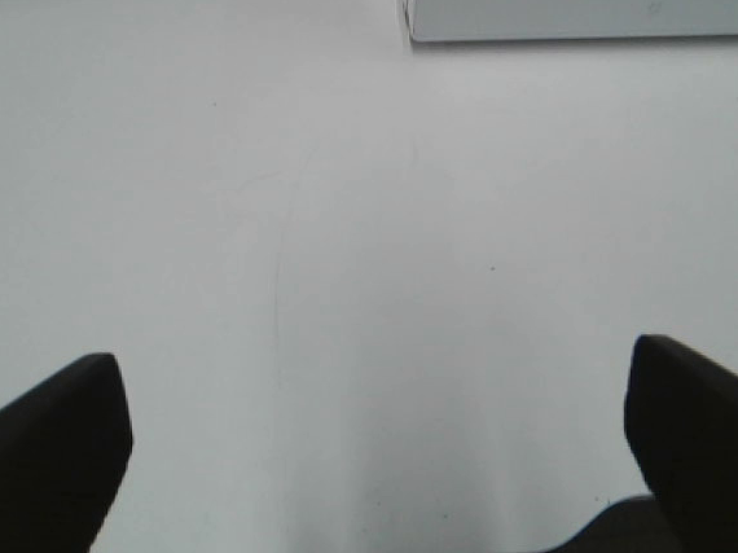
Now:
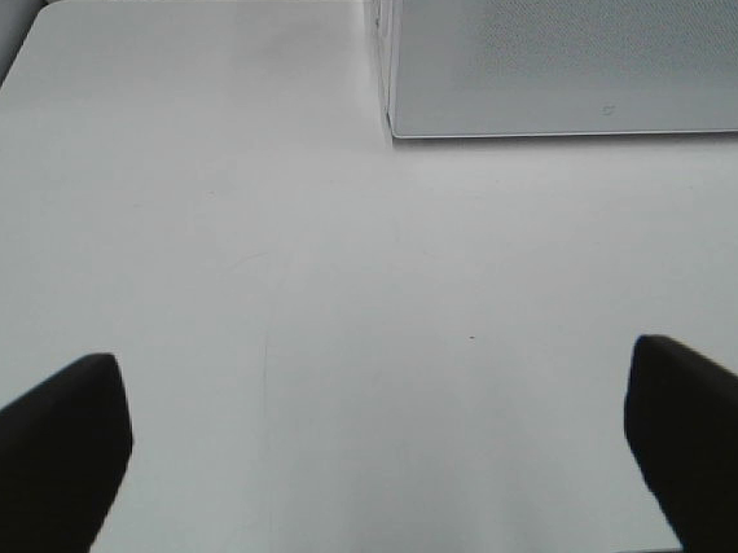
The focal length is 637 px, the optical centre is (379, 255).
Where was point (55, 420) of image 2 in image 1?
on the gripper
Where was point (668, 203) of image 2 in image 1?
[713, 118]
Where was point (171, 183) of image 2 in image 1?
[169, 91]
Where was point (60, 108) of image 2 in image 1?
[46, 3]
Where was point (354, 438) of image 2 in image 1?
[365, 373]
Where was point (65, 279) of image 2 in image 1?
[61, 198]
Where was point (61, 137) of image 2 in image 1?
[49, 38]
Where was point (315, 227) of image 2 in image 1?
[325, 143]
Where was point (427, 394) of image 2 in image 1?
[443, 328]
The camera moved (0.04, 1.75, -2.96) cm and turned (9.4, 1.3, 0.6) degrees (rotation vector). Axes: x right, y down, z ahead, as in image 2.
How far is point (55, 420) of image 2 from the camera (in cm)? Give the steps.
Match in image 1: it moves with the camera, so can't triangulate
Depth by eye ≈ 9.6 cm
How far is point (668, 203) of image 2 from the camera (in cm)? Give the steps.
Match in image 1: (713, 118)
Lens distortion: small
Corrected for the turn = (713, 118) rotated by (-9.4, -1.3, -0.6) degrees = (687, 222)
Disparity in x = 687 − 668 = 19 px
Pixels from centre = 687 − 379 = 308 px
Depth = (focal length × move right − pixels from centre × move ahead) / disparity = (637 × 0.04 − 308 × (-2.96)) / 19 = (25.48 − (-911.68)) / 19 = 937.16 / 19 = 49.3 cm
